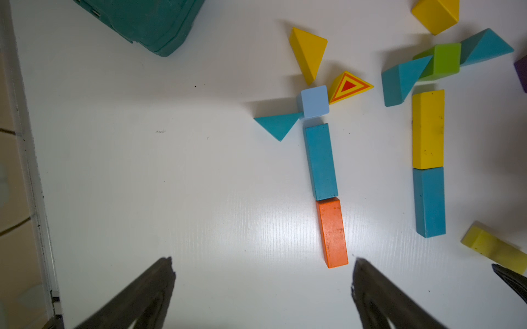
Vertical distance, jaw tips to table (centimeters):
15.8
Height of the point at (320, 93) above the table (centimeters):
3.0
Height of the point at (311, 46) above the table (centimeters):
2.8
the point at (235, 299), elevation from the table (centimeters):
0.0
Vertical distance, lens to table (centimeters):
24.6
